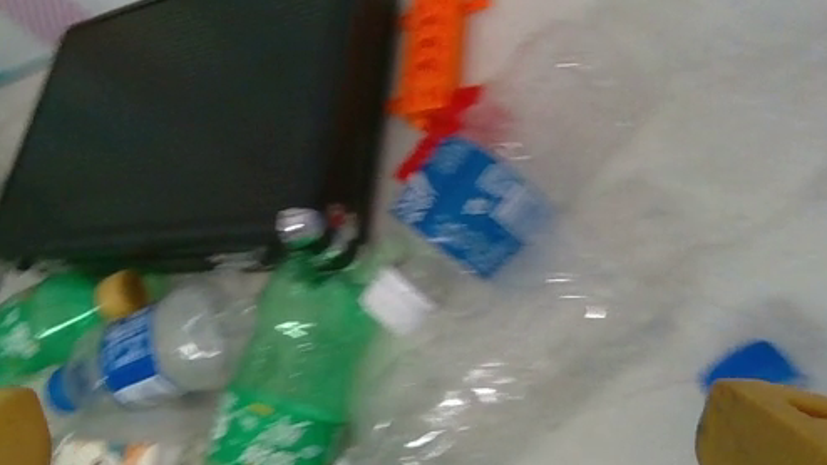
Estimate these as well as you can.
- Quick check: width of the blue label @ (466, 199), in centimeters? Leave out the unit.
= 5.6
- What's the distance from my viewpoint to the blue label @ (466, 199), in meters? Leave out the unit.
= 0.283
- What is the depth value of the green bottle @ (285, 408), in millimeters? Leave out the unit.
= 295
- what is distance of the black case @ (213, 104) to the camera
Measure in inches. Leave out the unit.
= 15.7
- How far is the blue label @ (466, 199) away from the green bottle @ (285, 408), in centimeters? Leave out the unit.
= 12.4
